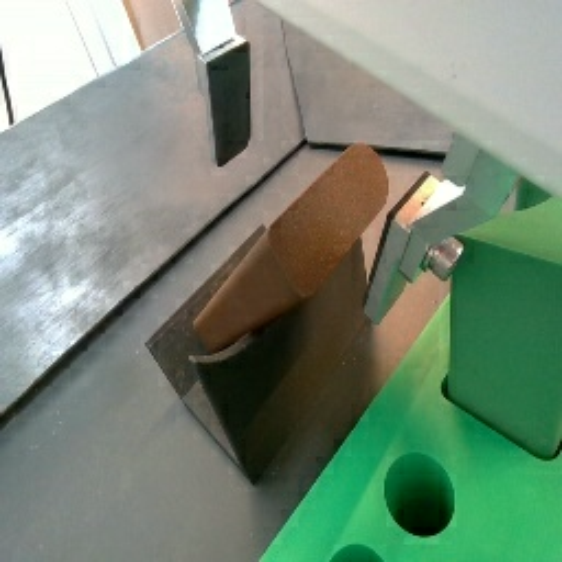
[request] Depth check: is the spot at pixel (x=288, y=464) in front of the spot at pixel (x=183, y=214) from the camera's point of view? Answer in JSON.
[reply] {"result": true}
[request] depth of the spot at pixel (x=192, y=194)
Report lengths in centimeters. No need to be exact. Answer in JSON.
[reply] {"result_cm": 41}
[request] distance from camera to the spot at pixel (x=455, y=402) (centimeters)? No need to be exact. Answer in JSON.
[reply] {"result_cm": 13}
